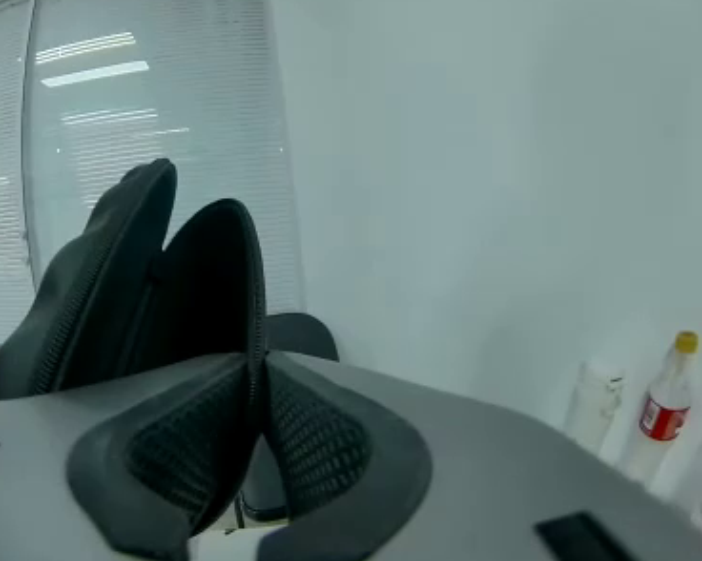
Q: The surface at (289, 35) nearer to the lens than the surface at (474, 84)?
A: nope
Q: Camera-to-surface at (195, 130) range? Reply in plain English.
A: Roughly 865 millimeters.
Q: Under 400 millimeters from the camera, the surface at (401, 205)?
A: nope
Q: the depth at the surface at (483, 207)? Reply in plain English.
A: The camera is 593 millimeters from the surface at (483, 207).
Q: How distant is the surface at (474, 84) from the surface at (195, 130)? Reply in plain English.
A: About 928 millimeters, straight-line.
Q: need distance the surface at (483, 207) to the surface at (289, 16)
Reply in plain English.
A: Around 1094 millimeters.
